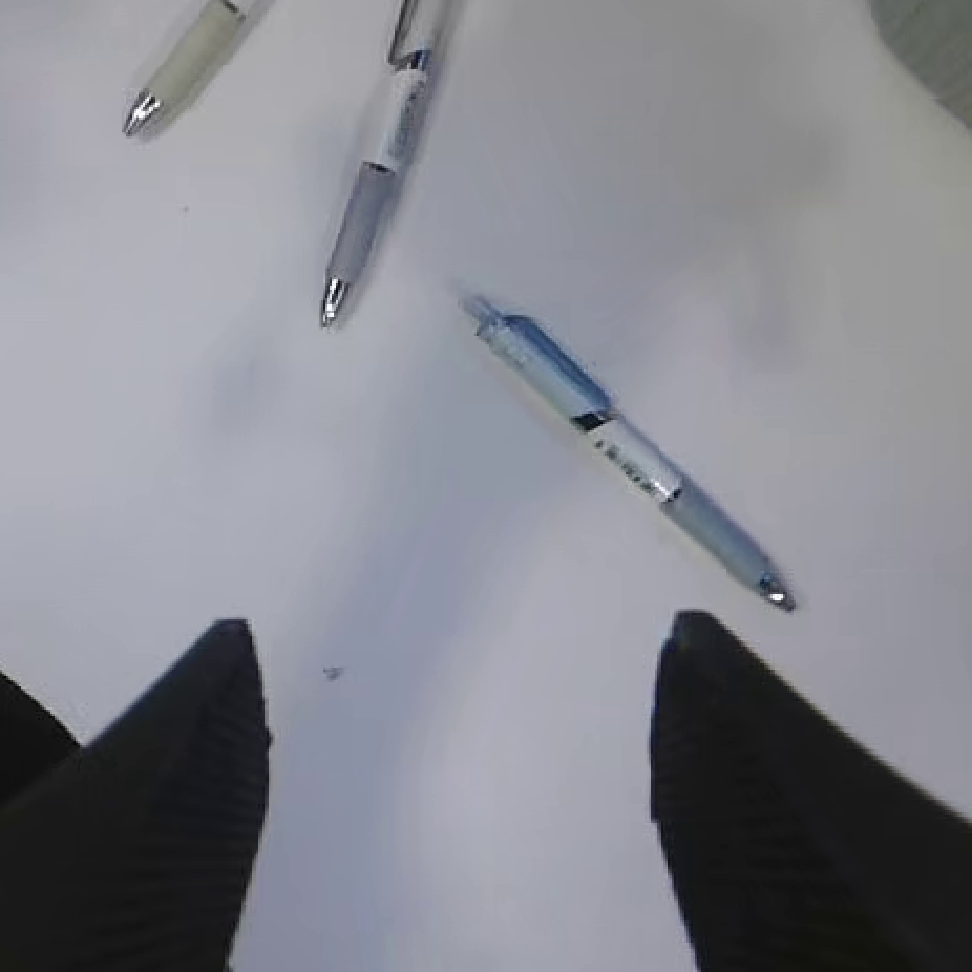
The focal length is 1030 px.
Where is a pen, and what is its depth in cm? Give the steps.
Location: (515, 336)
Opposite edges: (473, 298), (793, 608)
Size in the image = √((793 − 473)² + (608 − 298)²) = 446 px
True size ≈ 14.7 cm
Distance from the camera = focal length × true size ÷ size in the image = 1030 × 14.7 ÷ 446 = 33.9 cm
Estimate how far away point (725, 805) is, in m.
0.094
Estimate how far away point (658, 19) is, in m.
0.343
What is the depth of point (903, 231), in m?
0.341
